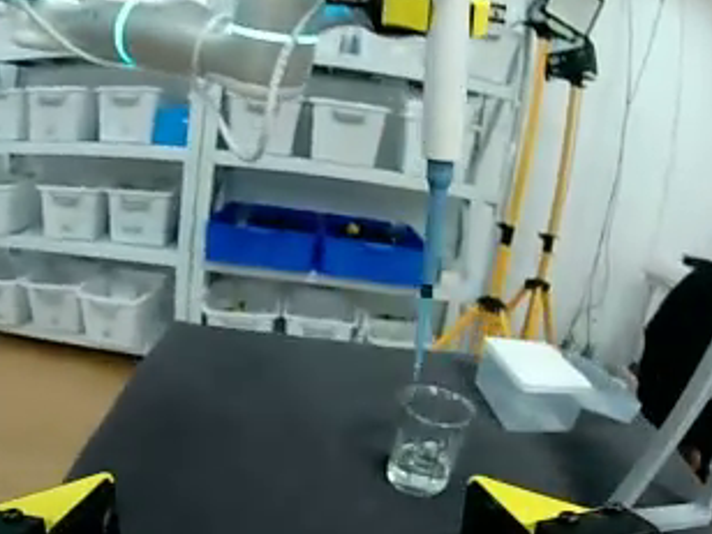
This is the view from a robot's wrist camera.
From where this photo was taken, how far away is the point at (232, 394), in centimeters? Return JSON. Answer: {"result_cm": 51.5}
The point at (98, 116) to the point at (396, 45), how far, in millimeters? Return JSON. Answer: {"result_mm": 1250}
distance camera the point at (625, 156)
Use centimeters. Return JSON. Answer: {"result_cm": 237.0}
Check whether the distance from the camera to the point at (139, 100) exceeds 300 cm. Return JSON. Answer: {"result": false}
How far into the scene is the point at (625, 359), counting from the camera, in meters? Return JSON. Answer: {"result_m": 2.639}
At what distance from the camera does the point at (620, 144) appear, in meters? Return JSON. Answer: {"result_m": 2.350}
